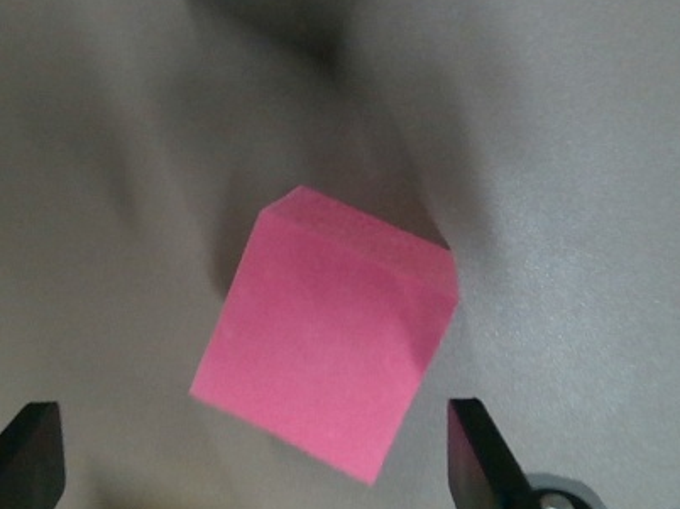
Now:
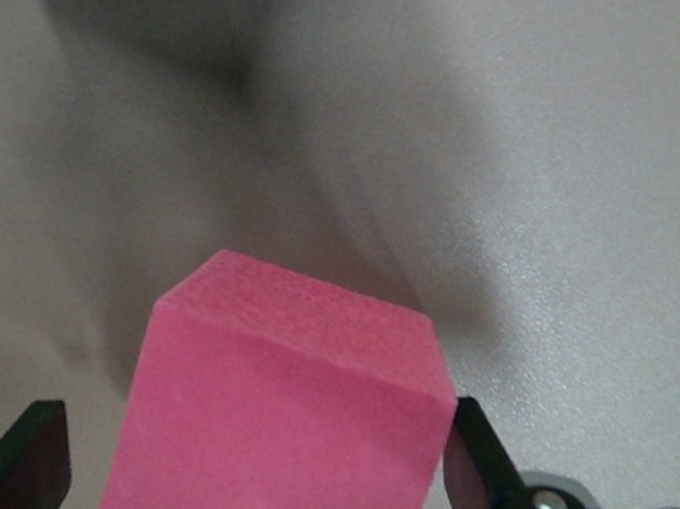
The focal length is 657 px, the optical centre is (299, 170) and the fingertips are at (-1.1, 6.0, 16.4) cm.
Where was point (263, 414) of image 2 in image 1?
[325, 292]
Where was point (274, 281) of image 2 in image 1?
[339, 211]
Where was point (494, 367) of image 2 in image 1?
[499, 298]
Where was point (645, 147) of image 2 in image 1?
[639, 140]
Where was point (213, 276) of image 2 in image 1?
[296, 202]
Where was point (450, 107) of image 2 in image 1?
[487, 94]
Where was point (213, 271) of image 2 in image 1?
[295, 199]
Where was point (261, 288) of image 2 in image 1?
[329, 214]
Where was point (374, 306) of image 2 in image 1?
[411, 239]
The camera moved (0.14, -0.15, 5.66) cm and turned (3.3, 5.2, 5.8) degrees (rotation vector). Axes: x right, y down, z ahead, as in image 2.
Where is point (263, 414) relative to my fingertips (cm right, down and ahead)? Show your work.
Match in image 1: (325, 292)
Lens distortion: small
Without the rotation = (325, 292) rotated by (-3.3, -5.2, -5.8) degrees = (280, 331)
Shift in y = 331 - 414 = -83 px
Pixels from centre = 331 - 170 = 161 px
Depth = (focal length * move down - pixels from centre * move ahead) / shift = (657 * (-0.15) - 161 * 5.66) / (-83) = (-98.55 - 911.26) / (-83) = -1009.81 / (-83) = 12.2 cm
Right of the camera = (x - centre x) * depth / focal length = (263 - 299) * 12.2 / 657 = -0.7 cm
Down from the camera = (y - centre y) * depth / focal length = (414 - 170) * 12.2 / 657 = 4.5 cm
Offset = (right, down, depth) - fingertips = (-0.7, 4.5, 12.2) - (-1.1, 6.0, 16.4) = (0.4, -1.5, -4.2) cm
Between the fingers? no
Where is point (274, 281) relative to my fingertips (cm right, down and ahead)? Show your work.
Match in image 1: (339, 211)
Lens distortion: small
Without the rotation = (339, 211) rotated by (-3.3, -5.2, -5.8) degrees = (285, 248)
Shift in y = 248 - 281 = -33 px
Pixels from centre = 248 - 170 = 78 px
Depth = (focal length * move down - pixels from centre * move ahead) / shift = (657 * (-0.15) - 78 * 5.66) / (-33) = (-98.55 - 441.48) / (-33) = -540.03 / (-33) = 16.4 cm
Right of the camera = (x - centre x) * depth / focal length = (274 - 299) * 16.4 / 657 = -0.6 cm
Down from the camera = (y - centre y) * depth / focal length = (281 - 170) * 16.4 / 657 = 2.8 cm
Offset = (right, down, depth) - fingertips = (-0.6, 2.8, 16.4) - (-1.1, 6.0, 16.4) = (0.5, -3.2, 0.0) cm
Between the fingers? no
